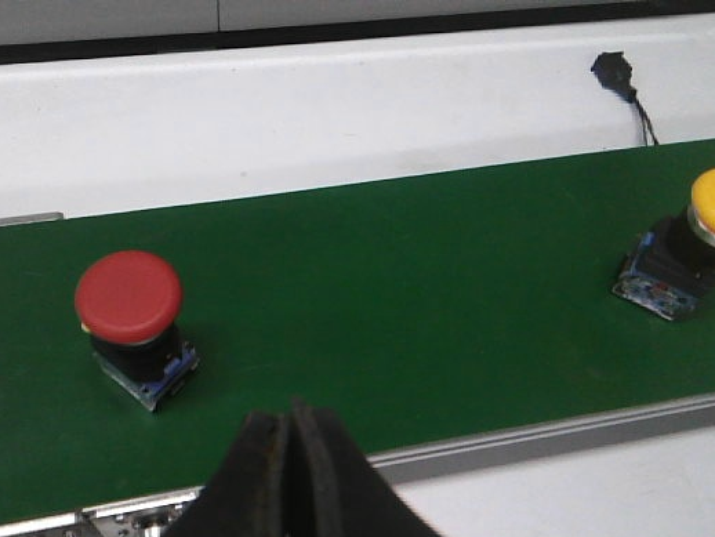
Prompt: Interpolating halfway from the red button located at (129, 296) toward the green conveyor belt located at (436, 307), is the new point to the left or right of where you started?
Response: Right

Prompt: Suppose the green conveyor belt located at (436, 307) is dragged straight away from the red button located at (129, 296). Which way does it move in the camera's view, right or left?
Response: Right

Prompt: Does a rightward nudge carry the yellow button located at (706, 210) away from the centre or toward the centre of the image?
Response: Away from the centre

